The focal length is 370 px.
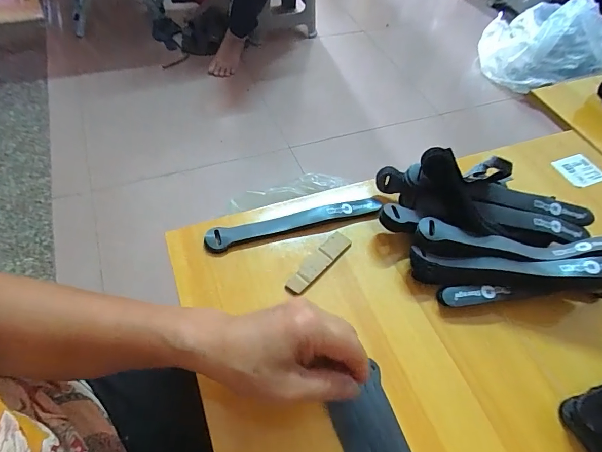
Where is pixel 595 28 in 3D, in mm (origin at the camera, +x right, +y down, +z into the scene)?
(1271, -855, 1624)

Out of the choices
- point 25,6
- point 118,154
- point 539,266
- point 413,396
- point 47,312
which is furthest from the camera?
point 25,6

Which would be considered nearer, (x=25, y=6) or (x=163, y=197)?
(x=163, y=197)

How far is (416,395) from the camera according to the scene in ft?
1.051

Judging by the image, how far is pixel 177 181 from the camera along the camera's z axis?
3.567 feet

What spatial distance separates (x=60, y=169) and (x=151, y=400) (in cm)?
95.4

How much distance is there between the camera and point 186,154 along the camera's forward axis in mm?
1279

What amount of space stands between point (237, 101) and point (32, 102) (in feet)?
2.348

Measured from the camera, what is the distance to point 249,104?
1401 mm

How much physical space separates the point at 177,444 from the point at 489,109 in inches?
63.95

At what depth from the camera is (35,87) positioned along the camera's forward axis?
1.294 metres

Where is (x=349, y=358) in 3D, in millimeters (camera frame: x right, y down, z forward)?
(33, 91, 254)

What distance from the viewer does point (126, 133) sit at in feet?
4.314

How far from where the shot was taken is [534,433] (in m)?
0.310

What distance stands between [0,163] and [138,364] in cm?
115.0

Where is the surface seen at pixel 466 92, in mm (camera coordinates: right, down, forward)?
(720, -587, 1627)

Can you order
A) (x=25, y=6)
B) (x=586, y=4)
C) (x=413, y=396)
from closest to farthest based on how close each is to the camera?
(x=413, y=396) → (x=25, y=6) → (x=586, y=4)

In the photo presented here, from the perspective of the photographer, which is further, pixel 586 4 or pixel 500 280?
pixel 586 4

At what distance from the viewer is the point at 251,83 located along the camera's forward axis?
57.38 inches

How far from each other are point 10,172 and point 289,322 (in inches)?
46.61

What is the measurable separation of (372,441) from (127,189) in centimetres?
99.4

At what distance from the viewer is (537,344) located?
357 millimetres

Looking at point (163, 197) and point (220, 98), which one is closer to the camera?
point (163, 197)
